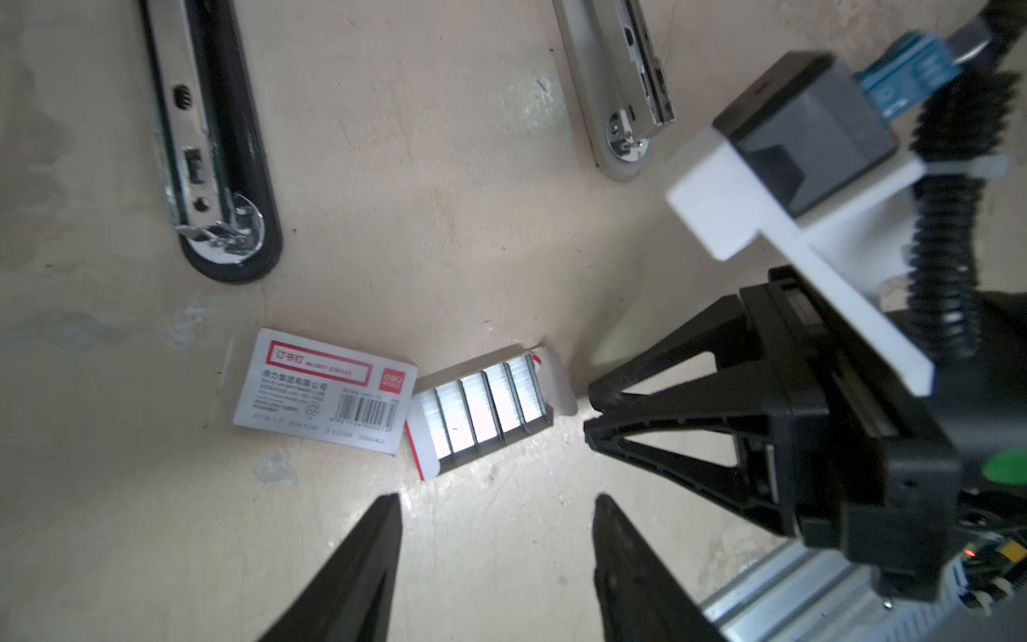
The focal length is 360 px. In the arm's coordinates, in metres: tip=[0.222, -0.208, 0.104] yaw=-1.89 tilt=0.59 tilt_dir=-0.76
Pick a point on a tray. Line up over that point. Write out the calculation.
Tray: at (423, 444)
Going straight down, the gripper lands at: (439, 428)
Offset right in the picture ≈ -0.007 m
Offset up in the picture ≈ -0.007 m
Picture right, in the arm's axes = (cos(yaw), sin(yaw)) = (cos(-1.89), sin(-1.89)) = (-0.314, -0.949)
Picture up, in the arm's axes = (-sin(yaw), cos(yaw)) = (0.949, -0.314)
Move = offset right · picture right + offset up · picture up = -0.007 · (-0.314, -0.949) + (-0.007) · (0.949, -0.314) = (-0.004, 0.009) m
Goal = tip + move = (0.222, -0.208) + (-0.004, 0.009) = (0.218, -0.199) m
Distance to move = √((-0.004)² + 0.009²) = 0.010 m
Lined up already (within 0.02 m)? 0.010 < 0.02, so yes
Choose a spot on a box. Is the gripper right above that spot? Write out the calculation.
Box: at (325, 392)
Going straight down, the gripper lands at: (439, 428)
Offset right in the picture ≈ -0.051 m
Offset up in the picture ≈ 0.021 m
Picture right, in the arm's axes = (cos(yaw), sin(yaw)) = (cos(-1.89), sin(-1.89)) = (-0.314, -0.949)
Picture up, in the arm's axes = (-sin(yaw), cos(yaw)) = (0.949, -0.314)
Move = offset right · picture right + offset up · picture up = -0.051 · (-0.314, -0.949) + 0.021 · (0.949, -0.314) = (0.036, 0.042) m
Goal = tip + move = (0.222, -0.208) + (0.036, 0.042) = (0.258, -0.166) m
Distance to move = √(0.036² + 0.042²) = 0.055 m
Lined up (within 0.02 m)? 0.055 ≥ 0.02, so no
